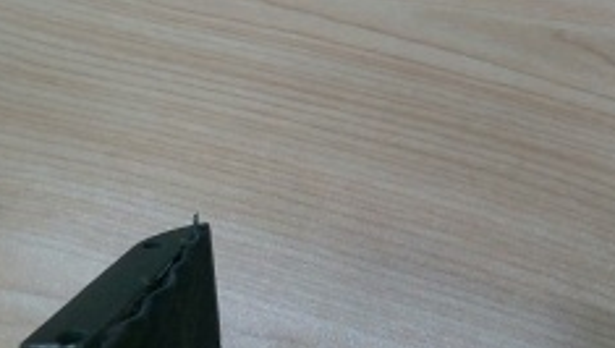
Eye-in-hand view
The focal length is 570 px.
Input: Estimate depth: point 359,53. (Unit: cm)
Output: 16.0
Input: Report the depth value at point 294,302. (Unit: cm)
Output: 12.7
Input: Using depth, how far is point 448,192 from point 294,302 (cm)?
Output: 4.5
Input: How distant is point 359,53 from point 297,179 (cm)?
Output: 4.2
